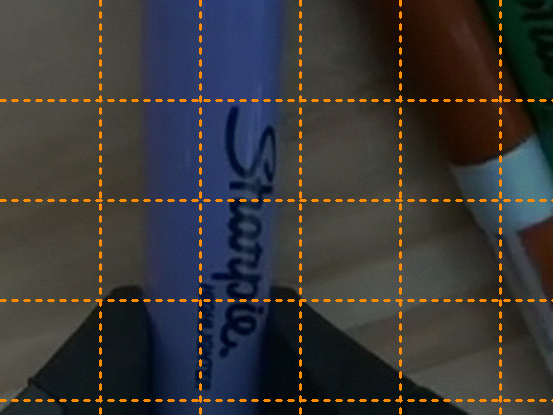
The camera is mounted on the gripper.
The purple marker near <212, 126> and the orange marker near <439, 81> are 2.9 centimeters apart.
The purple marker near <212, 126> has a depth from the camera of 7.9 centimeters.
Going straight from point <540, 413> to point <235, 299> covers 5.1 centimeters.
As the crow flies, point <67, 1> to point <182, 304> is 3.8 centimeters.
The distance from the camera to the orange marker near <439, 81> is 9.2 centimeters.
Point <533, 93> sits 9.4 centimeters from the camera.
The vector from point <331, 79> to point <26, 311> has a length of 5.0 centimeters.
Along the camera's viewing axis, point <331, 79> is 9.3 centimeters out.
